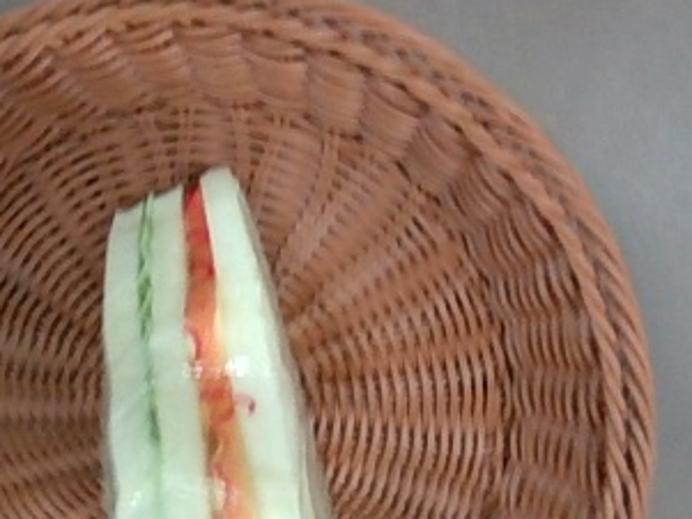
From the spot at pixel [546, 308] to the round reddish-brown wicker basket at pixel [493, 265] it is 2.5 cm.
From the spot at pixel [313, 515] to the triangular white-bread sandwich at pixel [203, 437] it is 3.7 cm.
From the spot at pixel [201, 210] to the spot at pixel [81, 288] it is 6.2 cm.
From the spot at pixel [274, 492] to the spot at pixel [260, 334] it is 4.7 cm.
